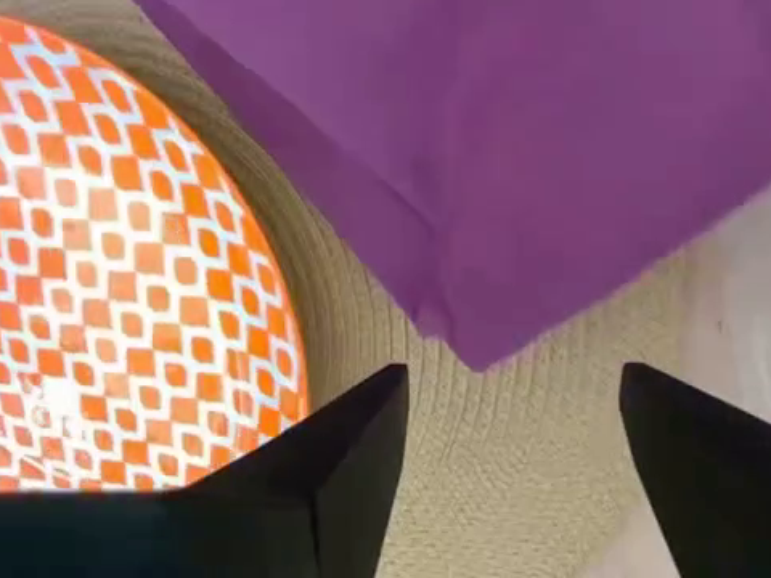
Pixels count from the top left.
Query: After a vertical flip of this frame, where would the purple napkin at (519, 138) appear: left or right?
Result: right
Query: If the left and right halves of the photo were swapped, would the part of the purple napkin at (519, 138) end up in the left half?
Result: yes
